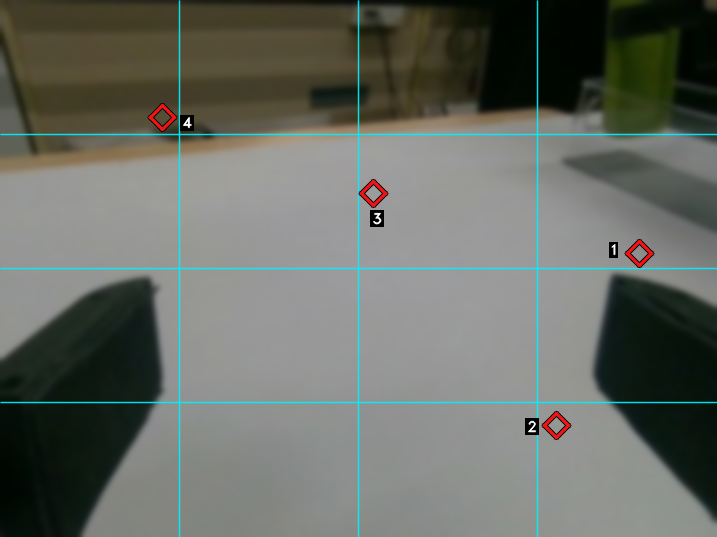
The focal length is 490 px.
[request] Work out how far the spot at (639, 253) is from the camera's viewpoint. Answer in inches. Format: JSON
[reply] {"estimate_in": 13.0}
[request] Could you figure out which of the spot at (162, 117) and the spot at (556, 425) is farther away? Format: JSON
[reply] {"estimate": "spot at (162, 117)"}
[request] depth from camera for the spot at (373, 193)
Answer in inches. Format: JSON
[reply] {"estimate_in": 14.9}
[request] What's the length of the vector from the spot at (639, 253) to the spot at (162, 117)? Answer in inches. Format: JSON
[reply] {"estimate_in": 52.6}
